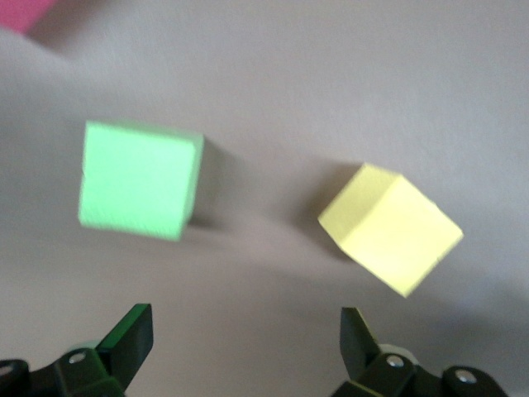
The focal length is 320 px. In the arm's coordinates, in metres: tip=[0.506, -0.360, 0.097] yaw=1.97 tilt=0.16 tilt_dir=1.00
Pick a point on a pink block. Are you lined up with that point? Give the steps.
Pink block: pixel (19, 14)
Spot straight below the gripper: (243, 250)
Error right in the image: about -0.134 m
Error up in the image: about 0.171 m
Image right, in the arm's axes = (cos(yaw), sin(yaw)) = (cos(1.97), sin(1.97)) = (-0.389, 0.921)
Image up, in the arm's axes = (-sin(yaw), cos(yaw)) = (-0.921, -0.389)
Move = error right * image right + error up * image up = -0.134 * (-0.389, 0.921) + 0.171 * (-0.921, -0.389) = (-0.105, -0.190) m
New position = tip + move = (0.506, -0.360) + (-0.105, -0.190) = (0.401, -0.550) m
Length of the move = sqrt((-0.105)^2 + (-0.190)^2) = 0.217 m
Lined up (within 0.02 m)? 0.217 >= 0.02, so no
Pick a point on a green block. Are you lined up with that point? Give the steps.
Green block: pixel (140, 169)
Spot straight below the gripper: (243, 250)
Error right in the image: about -0.057 m
Error up in the image: about 0.075 m
Image right, in the arm's axes = (cos(yaw), sin(yaw)) = (cos(1.97), sin(1.97)) = (-0.389, 0.921)
Image up, in the arm's axes = (-sin(yaw), cos(yaw)) = (-0.921, -0.389)
Move = error right * image right + error up * image up = -0.057 * (-0.389, 0.921) + 0.075 * (-0.921, -0.389) = (-0.047, -0.082) m
New position = tip + move = (0.506, -0.360) + (-0.047, -0.082) = (0.459, -0.442) m
Length of the move = sqrt((-0.047)^2 + (-0.082)^2) = 0.095 m
Lined up (within 0.02 m)? 0.095 >= 0.02, so no
